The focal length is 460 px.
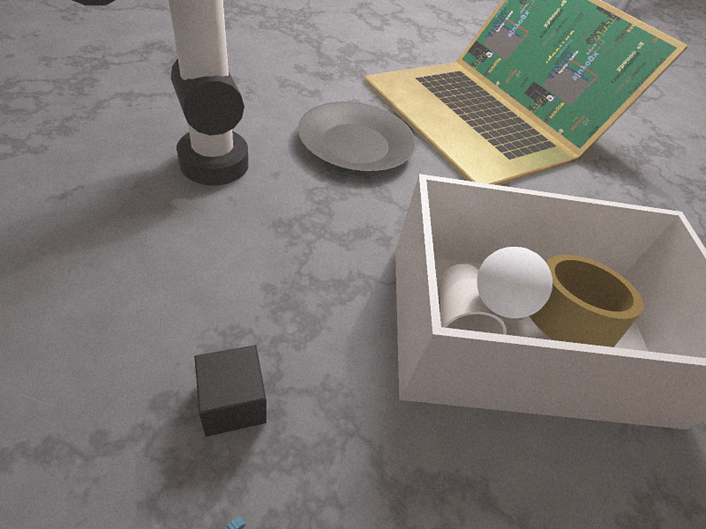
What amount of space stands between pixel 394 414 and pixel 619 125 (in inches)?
30.27

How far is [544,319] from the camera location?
17.44 inches

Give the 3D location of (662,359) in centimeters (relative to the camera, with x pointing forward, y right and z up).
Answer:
(37.0, 25.1, -7.7)

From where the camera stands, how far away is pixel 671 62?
68.7cm

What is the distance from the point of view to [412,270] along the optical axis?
1.501 feet

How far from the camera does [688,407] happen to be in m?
0.430

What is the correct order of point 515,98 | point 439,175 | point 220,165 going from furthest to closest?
1. point 515,98
2. point 439,175
3. point 220,165

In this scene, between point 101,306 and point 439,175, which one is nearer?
point 101,306

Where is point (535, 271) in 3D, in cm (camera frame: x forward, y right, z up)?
(40.4, 16.1, -0.7)

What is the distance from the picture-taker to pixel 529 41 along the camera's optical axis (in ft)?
2.737

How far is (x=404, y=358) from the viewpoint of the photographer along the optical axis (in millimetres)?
443

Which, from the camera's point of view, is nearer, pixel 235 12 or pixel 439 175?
pixel 439 175

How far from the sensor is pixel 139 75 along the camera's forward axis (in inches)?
29.64

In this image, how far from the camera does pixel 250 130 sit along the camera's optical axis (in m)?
0.696

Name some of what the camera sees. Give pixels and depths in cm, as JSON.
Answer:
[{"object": "block", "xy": [230, 390], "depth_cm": 37.2}, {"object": "laptop", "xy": [530, 87], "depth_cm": 82.4}, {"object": "ball", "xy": [514, 282], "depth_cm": 40.2}, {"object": "plate", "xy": [356, 136], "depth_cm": 72.0}]

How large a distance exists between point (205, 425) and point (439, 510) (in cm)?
20.8

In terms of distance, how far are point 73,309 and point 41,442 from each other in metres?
0.132

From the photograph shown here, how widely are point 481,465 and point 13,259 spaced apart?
51.8cm
